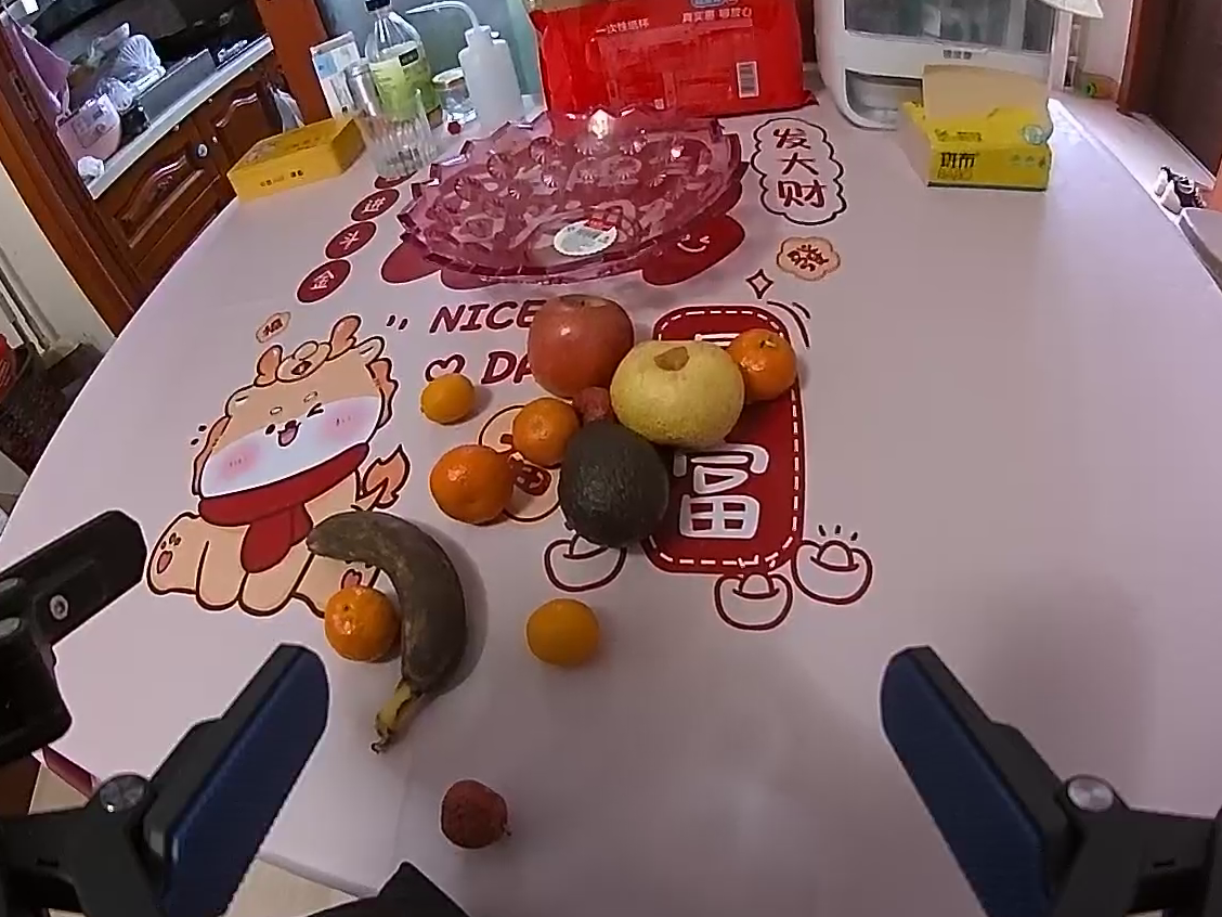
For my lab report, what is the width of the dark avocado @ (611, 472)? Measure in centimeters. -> 5.7 cm
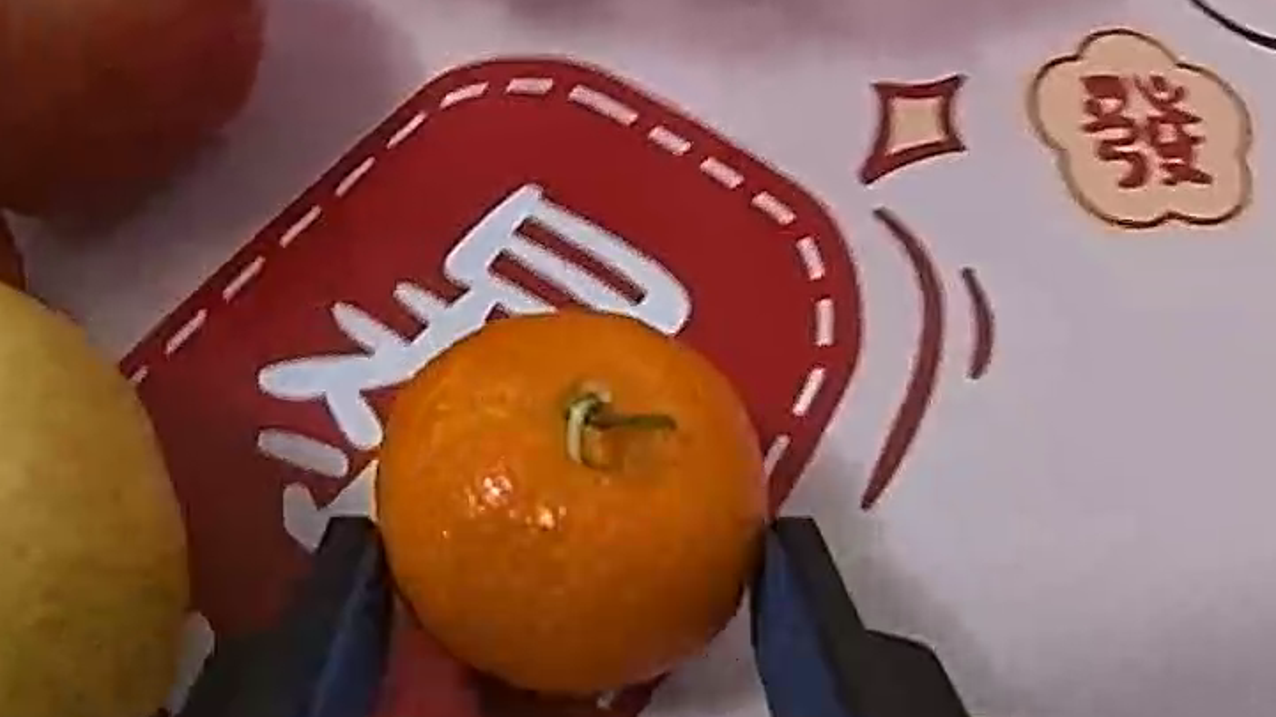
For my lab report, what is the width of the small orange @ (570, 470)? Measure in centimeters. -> 4.1 cm
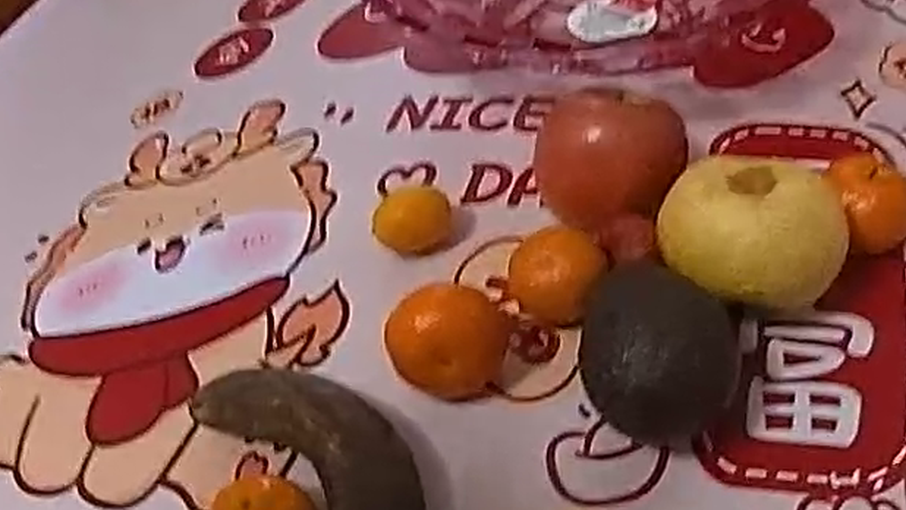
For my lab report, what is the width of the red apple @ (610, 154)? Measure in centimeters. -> 6.7 cm
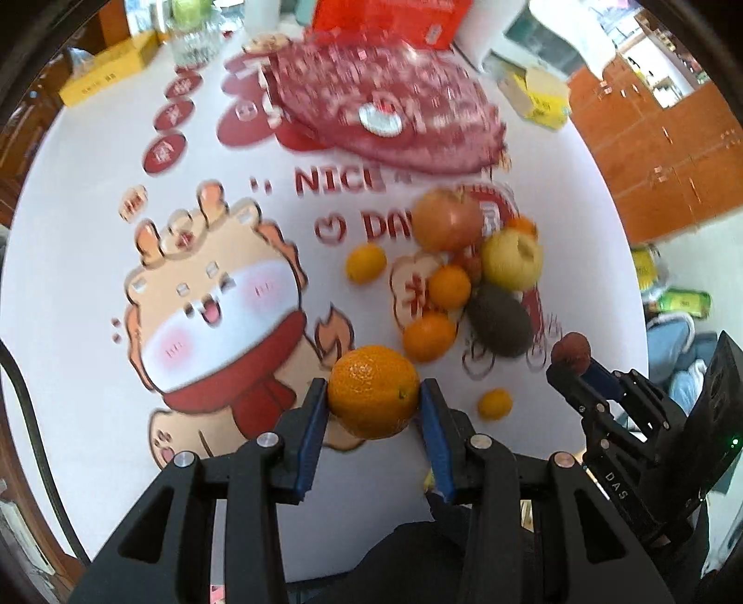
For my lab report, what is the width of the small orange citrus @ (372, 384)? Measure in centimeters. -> 3.6 cm
